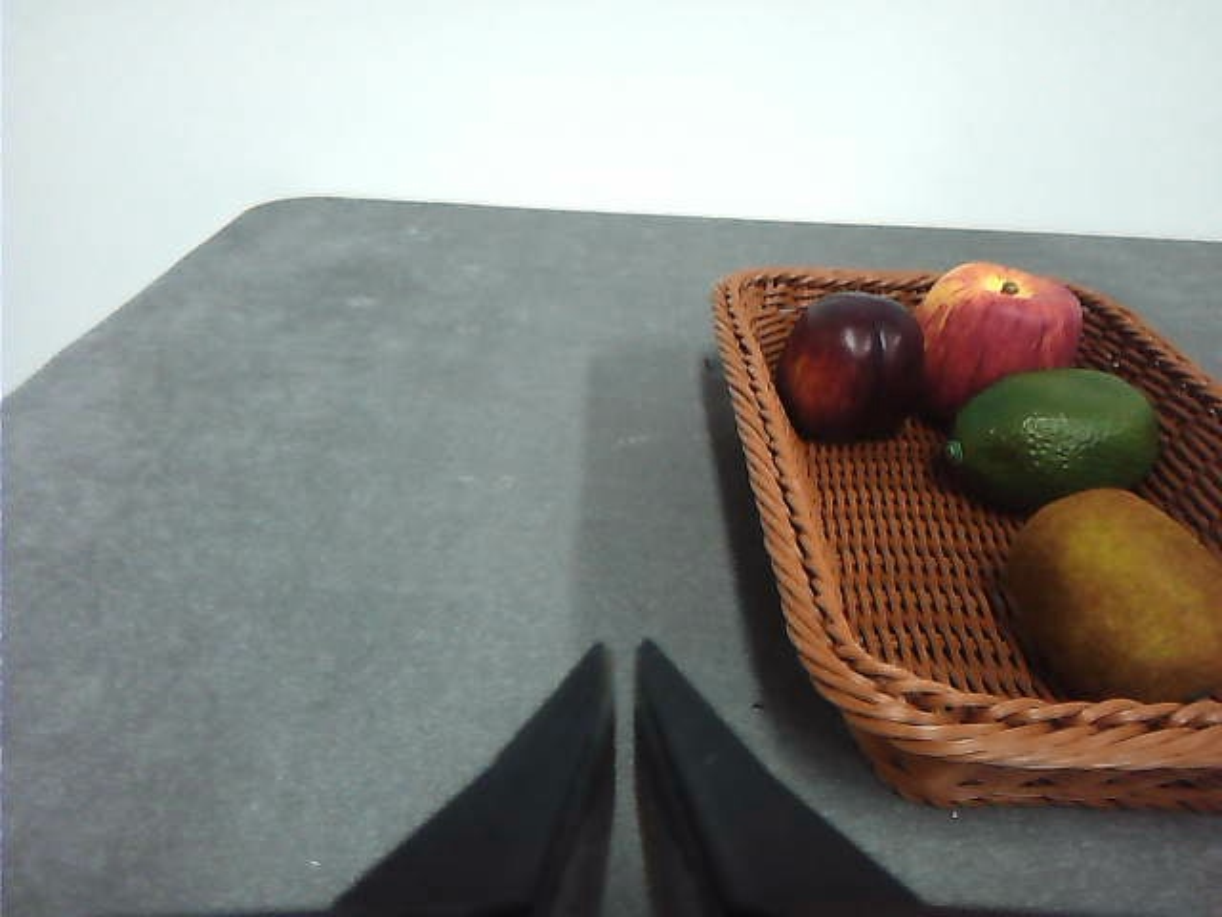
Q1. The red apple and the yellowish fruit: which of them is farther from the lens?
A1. the red apple

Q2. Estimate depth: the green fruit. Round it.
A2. 13 in

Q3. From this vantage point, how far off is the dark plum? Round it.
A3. 14 in

